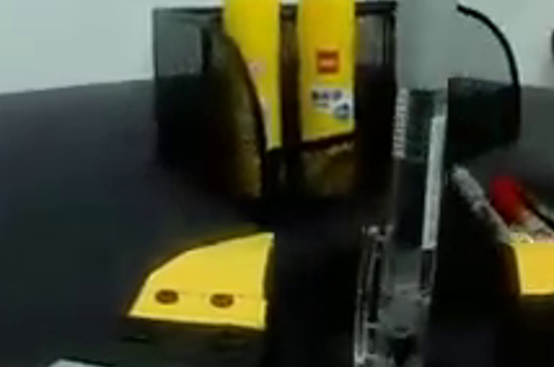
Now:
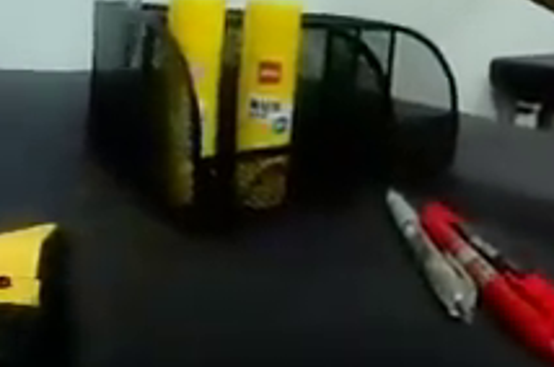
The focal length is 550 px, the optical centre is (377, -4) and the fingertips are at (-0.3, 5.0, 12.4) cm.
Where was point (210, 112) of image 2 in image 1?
[273, 106]
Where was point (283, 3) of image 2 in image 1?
out of view
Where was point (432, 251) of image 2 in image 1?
[499, 225]
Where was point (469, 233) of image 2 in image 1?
[537, 205]
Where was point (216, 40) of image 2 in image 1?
[272, 35]
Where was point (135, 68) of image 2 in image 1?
[197, 71]
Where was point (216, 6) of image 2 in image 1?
[269, 2]
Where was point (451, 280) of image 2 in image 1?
[520, 252]
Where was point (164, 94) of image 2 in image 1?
[226, 92]
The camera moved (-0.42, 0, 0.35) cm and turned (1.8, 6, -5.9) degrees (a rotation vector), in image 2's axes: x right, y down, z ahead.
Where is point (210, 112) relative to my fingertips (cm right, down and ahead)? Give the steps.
Same point in image 1: (273, 106)
Lens distortion: too large to triangulate
Depth by eye ~ 26.5 cm
Right of the camera ~ -8.4 cm
Down from the camera ~ 5.9 cm
Offset = (right, down, depth) - fingertips = (-8.4, 5.9, 26.5) - (-0.3, 5.0, 12.4) = (-8.1, 0.9, 14.1) cm
Between the fingers? no
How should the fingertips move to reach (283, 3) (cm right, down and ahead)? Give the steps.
Same point in image 1: out of view, so can't triangulate
Depth by eye ~ 27.3 cm
Right of the camera = (x - centre x) * depth / focal length = (283 - 377) * 27.3 / 550 = -4.7 cm
Down from the camera = (y - centre y) * depth / focal length = (3 - (-4)) * 27.3 / 550 = 0.3 cm
Offset = (right, down, depth) - fingertips = (-4.7, 0.3, 27.3) - (-0.3, 5.0, 12.4) = (-4.4, -4.7, 14.9) cm
Between the fingers? no
